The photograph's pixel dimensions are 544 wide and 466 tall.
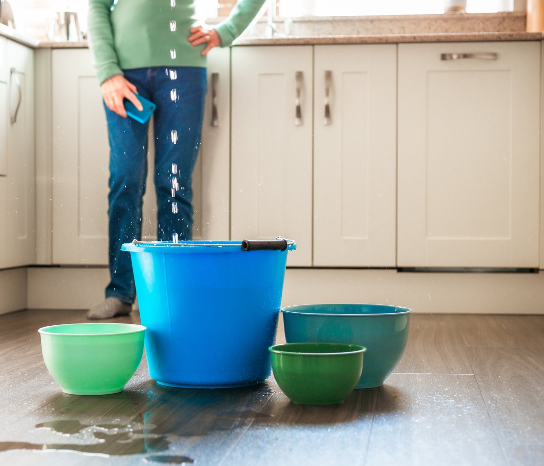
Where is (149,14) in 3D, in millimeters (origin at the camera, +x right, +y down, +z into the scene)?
(-370, -661, 2162)

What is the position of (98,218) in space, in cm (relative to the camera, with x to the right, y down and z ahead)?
(-59, -5, 241)

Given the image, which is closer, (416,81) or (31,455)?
(31,455)

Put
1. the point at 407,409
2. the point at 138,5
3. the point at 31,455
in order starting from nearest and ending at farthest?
1. the point at 31,455
2. the point at 407,409
3. the point at 138,5

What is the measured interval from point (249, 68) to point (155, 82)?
33 cm

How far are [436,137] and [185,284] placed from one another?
4.35 feet

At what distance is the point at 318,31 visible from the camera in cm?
283

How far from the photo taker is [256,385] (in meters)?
1.29

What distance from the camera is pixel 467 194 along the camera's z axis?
2.29 metres

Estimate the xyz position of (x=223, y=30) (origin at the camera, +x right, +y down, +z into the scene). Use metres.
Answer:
(-0.15, -0.64, 2.25)

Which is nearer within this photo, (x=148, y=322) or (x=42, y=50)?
(x=148, y=322)

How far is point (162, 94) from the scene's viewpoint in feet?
7.22

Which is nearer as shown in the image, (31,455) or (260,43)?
(31,455)

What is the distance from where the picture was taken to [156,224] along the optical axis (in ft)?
7.79

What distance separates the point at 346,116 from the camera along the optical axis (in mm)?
2326

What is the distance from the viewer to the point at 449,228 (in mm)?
2291

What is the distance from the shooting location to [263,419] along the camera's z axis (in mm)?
1046

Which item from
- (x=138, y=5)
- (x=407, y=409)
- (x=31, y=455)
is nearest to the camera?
(x=31, y=455)

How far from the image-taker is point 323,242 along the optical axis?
233cm

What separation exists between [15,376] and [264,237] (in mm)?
1148

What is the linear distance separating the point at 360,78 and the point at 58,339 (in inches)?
58.0

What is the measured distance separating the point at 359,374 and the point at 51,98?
1719mm

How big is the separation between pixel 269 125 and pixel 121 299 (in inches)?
28.9
